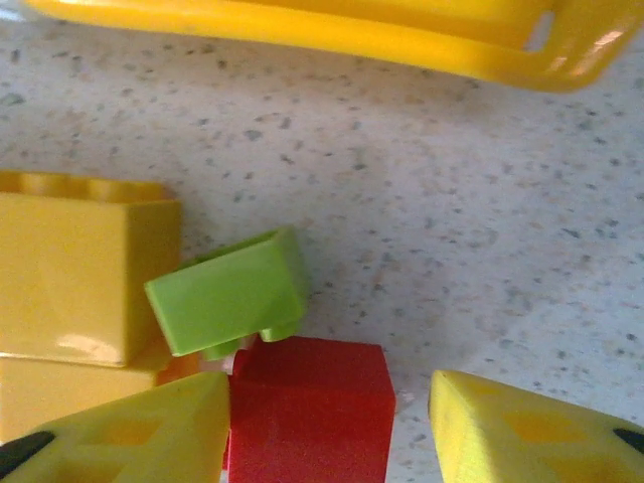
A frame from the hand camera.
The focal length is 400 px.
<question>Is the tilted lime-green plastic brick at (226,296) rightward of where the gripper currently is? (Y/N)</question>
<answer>N</answer>
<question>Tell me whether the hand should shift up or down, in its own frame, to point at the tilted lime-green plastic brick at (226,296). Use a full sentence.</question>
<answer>In the gripper's own frame, pointing straight at the tilted lime-green plastic brick at (226,296) requires the gripper to move up.</answer>
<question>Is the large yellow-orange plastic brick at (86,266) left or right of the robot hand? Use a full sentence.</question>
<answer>From the hand's current position, the large yellow-orange plastic brick at (86,266) is to the left.</answer>
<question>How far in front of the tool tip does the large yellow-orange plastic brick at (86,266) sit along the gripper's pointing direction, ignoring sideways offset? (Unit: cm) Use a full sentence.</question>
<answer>Ignoring sideways offset, the large yellow-orange plastic brick at (86,266) is ahead of the fingertips along the approach axis by 0.8 centimeters.</answer>
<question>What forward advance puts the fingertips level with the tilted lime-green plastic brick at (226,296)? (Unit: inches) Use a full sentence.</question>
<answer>To be level with the tilted lime-green plastic brick at (226,296), the gripper must still advance 0.2 inches.</answer>
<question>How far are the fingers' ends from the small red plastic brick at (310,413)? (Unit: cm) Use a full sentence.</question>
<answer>The Euclidean distance from the gripper fingertips to the small red plastic brick at (310,413) is 0.7 centimeters.</answer>
